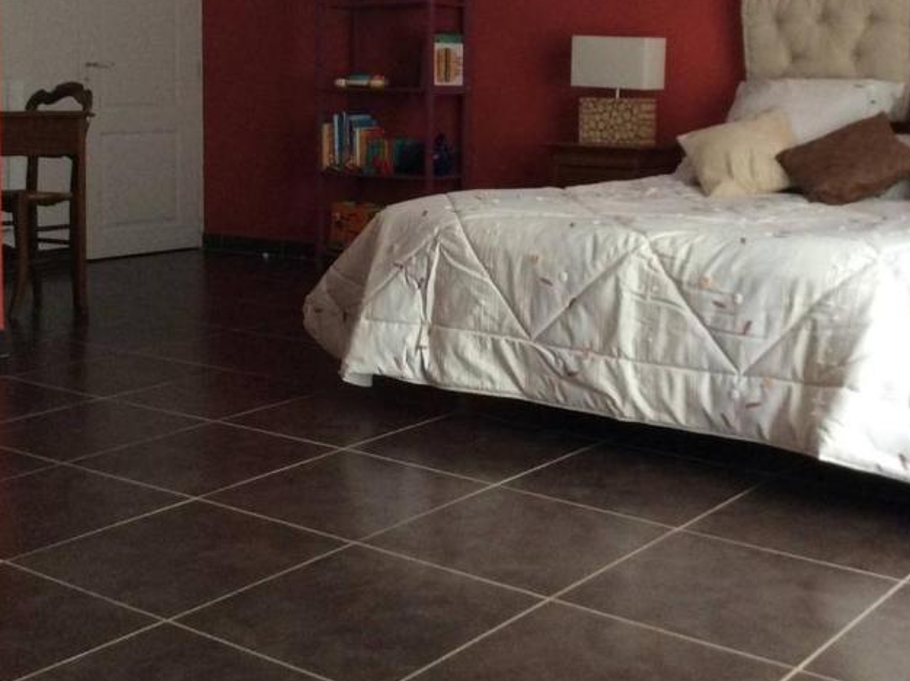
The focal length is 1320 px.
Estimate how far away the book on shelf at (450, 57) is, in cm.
659.0
